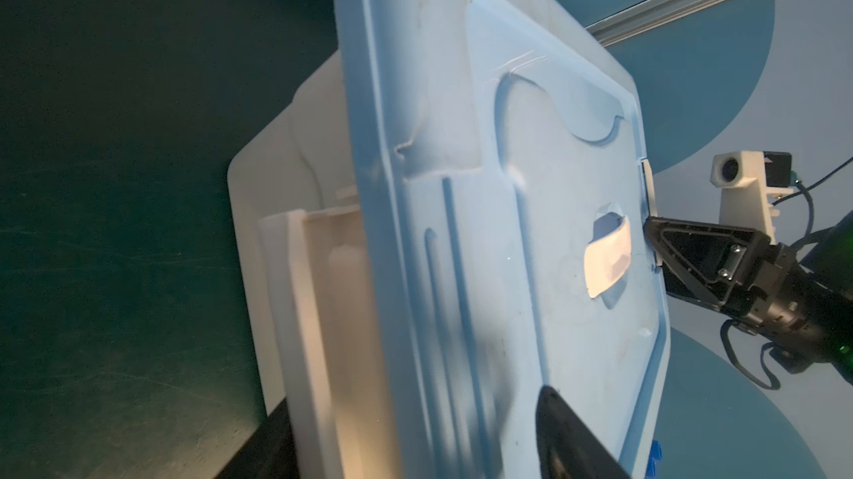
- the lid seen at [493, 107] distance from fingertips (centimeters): 8
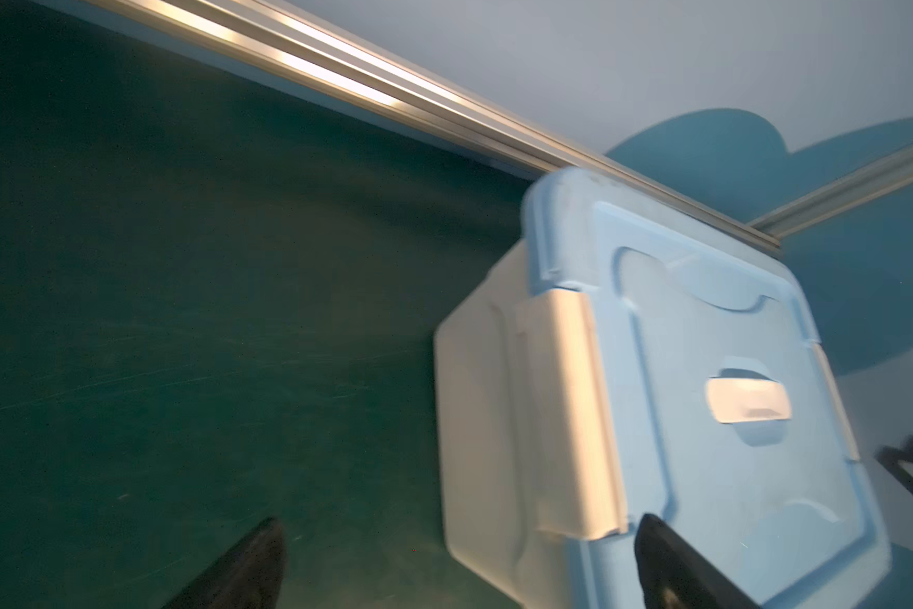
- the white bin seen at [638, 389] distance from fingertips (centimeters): 11
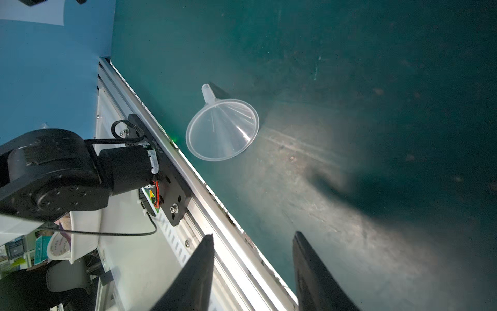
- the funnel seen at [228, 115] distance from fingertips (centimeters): 10
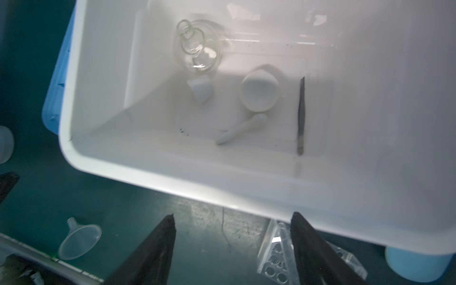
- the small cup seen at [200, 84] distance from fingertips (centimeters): 22
